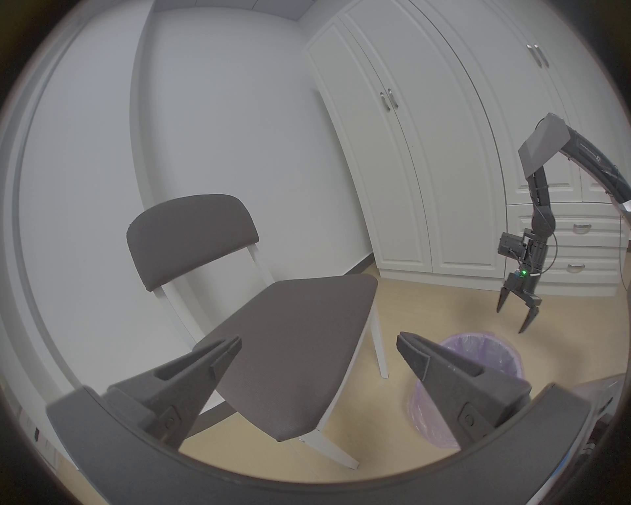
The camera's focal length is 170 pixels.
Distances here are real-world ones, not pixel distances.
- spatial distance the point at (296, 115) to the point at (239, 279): 45.2 inches
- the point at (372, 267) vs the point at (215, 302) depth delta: 26.1 inches
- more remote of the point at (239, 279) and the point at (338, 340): the point at (239, 279)
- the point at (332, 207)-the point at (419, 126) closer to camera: the point at (419, 126)
